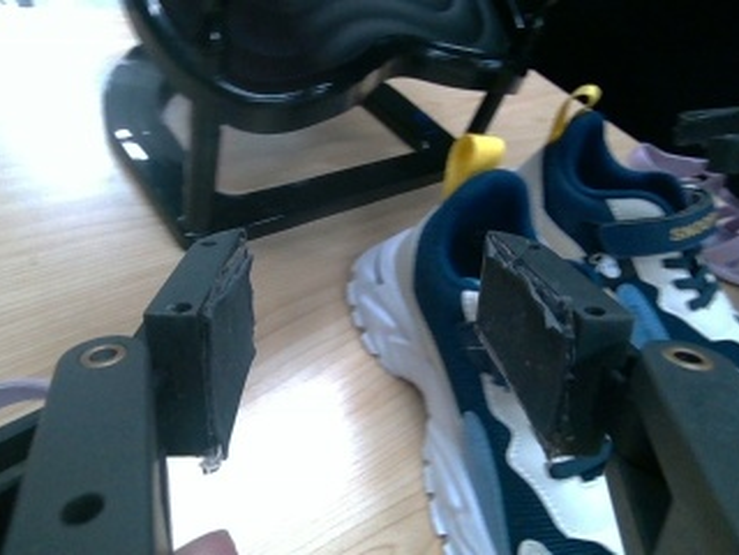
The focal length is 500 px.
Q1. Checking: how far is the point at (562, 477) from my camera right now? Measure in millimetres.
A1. Depth: 193 millimetres.

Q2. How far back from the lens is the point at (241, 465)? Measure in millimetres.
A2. The point at (241, 465) sits about 214 millimetres away.

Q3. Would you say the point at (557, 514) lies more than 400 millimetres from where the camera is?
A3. no

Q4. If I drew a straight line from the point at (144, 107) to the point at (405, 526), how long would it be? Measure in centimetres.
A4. That's roughly 31.2 centimetres.

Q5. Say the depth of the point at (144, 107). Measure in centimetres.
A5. Somewhere near 34.1 centimetres.

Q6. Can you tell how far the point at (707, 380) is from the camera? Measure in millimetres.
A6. About 69 millimetres from the camera.

